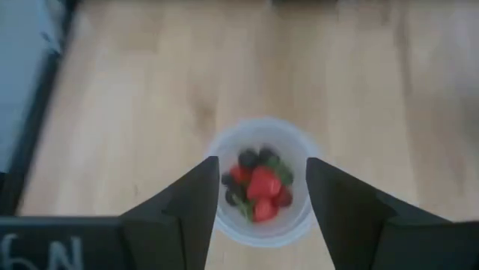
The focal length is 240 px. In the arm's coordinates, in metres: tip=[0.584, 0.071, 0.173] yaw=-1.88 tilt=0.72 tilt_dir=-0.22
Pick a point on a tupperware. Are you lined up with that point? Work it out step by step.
Tupperware: at (261, 184)
Spot straight below the gripper: (259, 202)
Error right in the image ≈ 0.003 m
Error up in the image ≈ 0.018 m
Image right, in the arm's axes = (cos(yaw), sin(yaw)) = (cos(-1.88), sin(-1.88)) = (-0.304, -0.953)
Image up, in the arm's axes = (-sin(yaw), cos(yaw)) = (0.953, -0.304)
Move = error right * image right + error up * image up = 0.003 * (-0.304, -0.953) + 0.018 * (0.953, -0.304) = (0.016, -0.008) m
Target = tip + move = (0.584, 0.071) + (0.016, -0.008) = (0.600, 0.063) m
Length of the move = sqrt(0.016^2 + (-0.008)^2) = 0.018 m
Lined up (within 0.02 m)? 0.018 < 0.02, so yes
